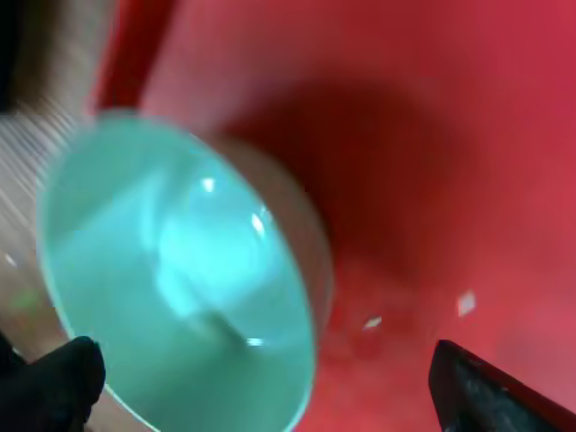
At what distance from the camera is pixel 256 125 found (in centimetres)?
15.0

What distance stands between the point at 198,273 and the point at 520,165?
0.429 ft

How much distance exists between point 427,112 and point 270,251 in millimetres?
78

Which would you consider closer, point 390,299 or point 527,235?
point 527,235

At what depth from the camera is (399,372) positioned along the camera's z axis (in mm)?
150

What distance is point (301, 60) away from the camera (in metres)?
0.136

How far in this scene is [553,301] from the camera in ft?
0.394

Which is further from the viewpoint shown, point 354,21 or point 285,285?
point 285,285

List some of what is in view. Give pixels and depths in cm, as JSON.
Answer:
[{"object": "bowl", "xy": [184, 288], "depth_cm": 17.9}]

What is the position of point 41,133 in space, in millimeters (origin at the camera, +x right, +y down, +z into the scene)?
(-145, -48, 218)

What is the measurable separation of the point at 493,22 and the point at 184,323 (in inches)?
6.35

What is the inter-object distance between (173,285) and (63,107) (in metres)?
0.117

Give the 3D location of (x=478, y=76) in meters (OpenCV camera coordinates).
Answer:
(0.054, -0.040, 0.113)

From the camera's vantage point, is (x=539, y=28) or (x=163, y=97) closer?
(x=539, y=28)

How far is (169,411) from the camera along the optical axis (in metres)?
0.153

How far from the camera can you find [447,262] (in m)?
0.131

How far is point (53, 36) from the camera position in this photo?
0.625 ft

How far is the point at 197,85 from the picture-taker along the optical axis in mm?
158
